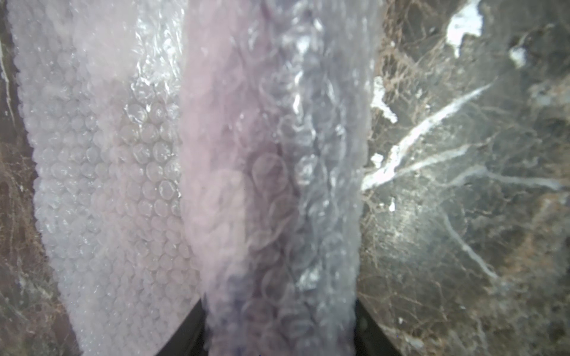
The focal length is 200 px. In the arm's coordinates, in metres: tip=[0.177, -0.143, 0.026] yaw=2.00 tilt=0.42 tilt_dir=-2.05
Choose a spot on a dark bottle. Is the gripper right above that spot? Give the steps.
Dark bottle: at (244, 308)
Spot straight below the gripper: (287, 268)
Error right in the image ≈ -0.001 m
Error up in the image ≈ 0.020 m (as if seen from straight overhead; perspective puts the point's pixel below the landing spot)
Image right, in the arm's axes = (cos(yaw), sin(yaw)) = (cos(2.00), sin(2.00)) = (-0.416, 0.909)
Image up, in the arm's axes = (-sin(yaw), cos(yaw)) = (-0.909, -0.416)
Move = error right × image right + error up × image up = -0.001 × (-0.416, 0.909) + 0.020 × (-0.909, -0.416) = (-0.018, -0.009) m
Target = tip + move = (0.177, -0.143) + (-0.018, -0.009) = (0.159, -0.152) m
Length of the move = √((-0.018)² + (-0.009)²) = 0.02012 m
Lined up (within 0.02 m)? 0.02012 ≥ 0.02, so no
